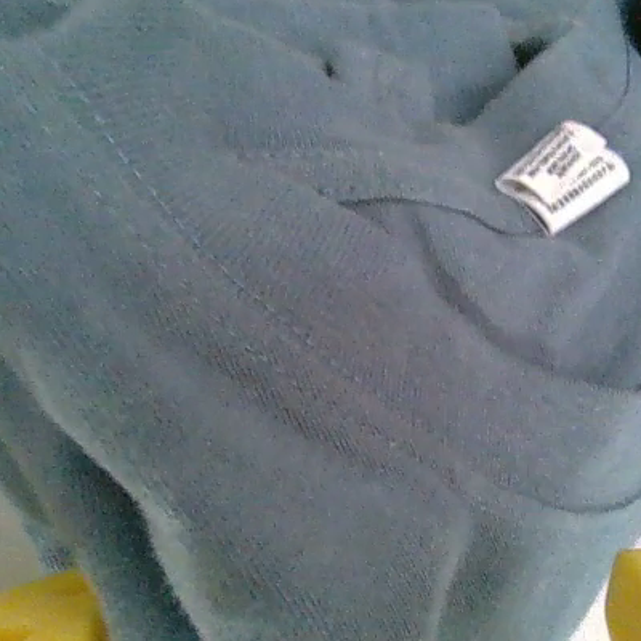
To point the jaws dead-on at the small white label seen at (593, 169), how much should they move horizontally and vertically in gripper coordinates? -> Shift 4.1 cm to the right and 5.0 cm up.
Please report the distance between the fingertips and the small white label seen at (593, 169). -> Close to 8.8 cm.
